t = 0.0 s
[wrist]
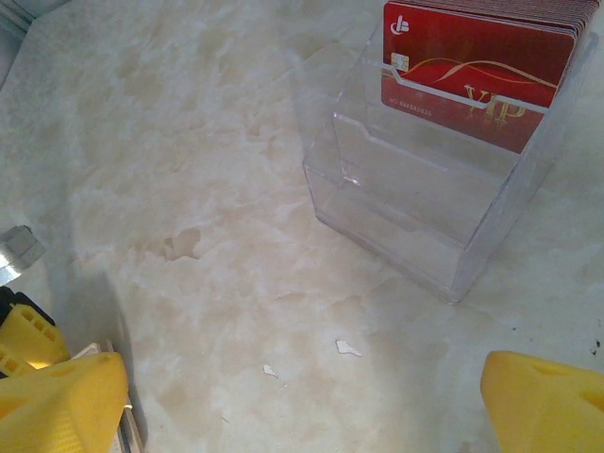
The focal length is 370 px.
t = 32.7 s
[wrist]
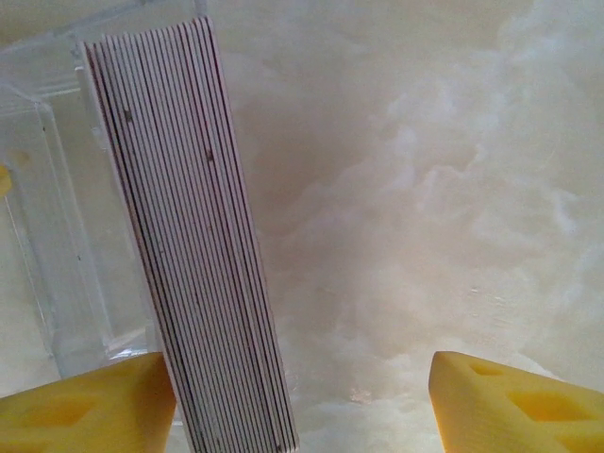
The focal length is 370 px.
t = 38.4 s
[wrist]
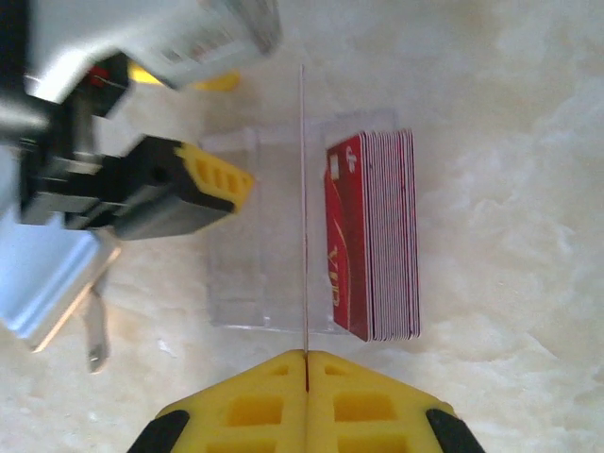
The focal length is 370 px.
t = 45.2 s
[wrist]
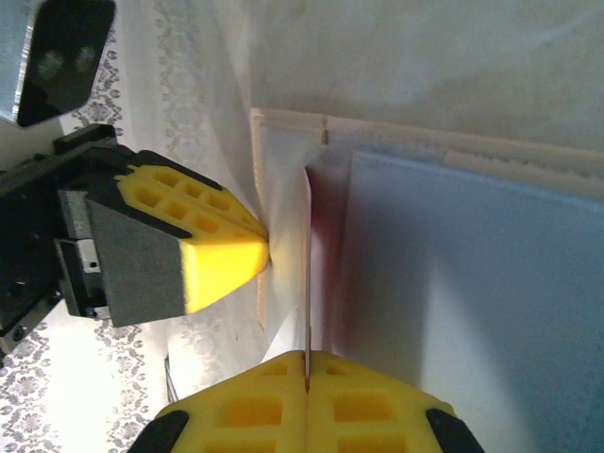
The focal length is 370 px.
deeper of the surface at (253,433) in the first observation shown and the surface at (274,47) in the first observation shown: The surface at (274,47) in the first observation shown.
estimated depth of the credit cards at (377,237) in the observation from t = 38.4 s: 15 cm.
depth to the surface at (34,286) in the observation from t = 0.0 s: 38 cm.
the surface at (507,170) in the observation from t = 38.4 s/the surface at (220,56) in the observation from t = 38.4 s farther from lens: The surface at (507,170) in the observation from t = 38.4 s.
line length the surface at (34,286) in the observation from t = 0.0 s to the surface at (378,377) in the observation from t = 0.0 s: 37 cm.
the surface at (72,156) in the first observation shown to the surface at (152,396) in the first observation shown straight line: 32 cm.
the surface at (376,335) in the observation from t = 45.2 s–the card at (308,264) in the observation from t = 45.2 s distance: 3 cm.
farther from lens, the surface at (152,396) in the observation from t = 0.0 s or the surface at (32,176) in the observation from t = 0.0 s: The surface at (32,176) in the observation from t = 0.0 s.
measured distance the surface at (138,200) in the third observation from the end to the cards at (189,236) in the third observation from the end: 1 cm.
